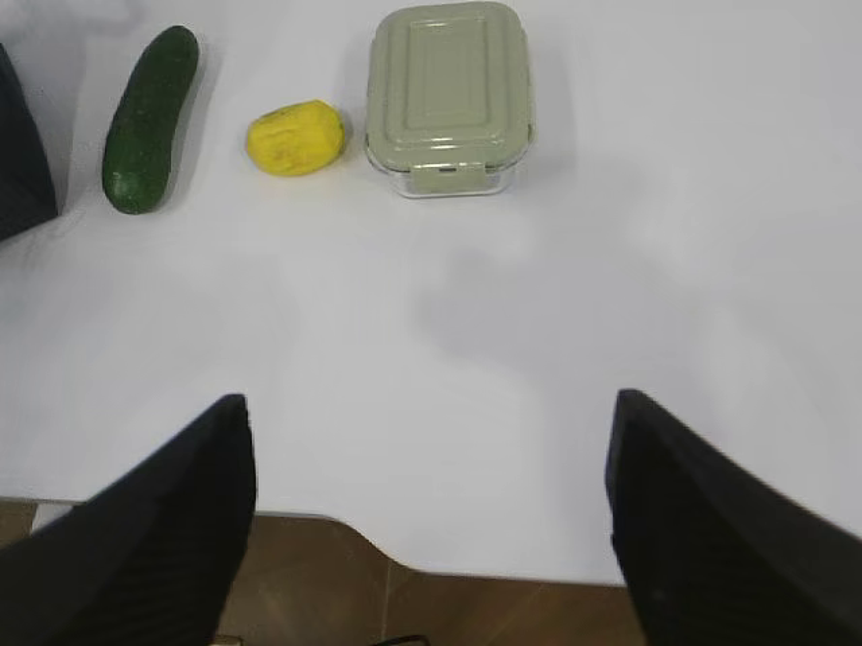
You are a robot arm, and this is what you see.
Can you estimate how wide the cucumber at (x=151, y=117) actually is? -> 5.4 centimeters
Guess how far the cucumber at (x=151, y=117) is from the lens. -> 47.6 centimeters
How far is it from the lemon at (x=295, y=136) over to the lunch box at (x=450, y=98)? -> 10.9 centimeters
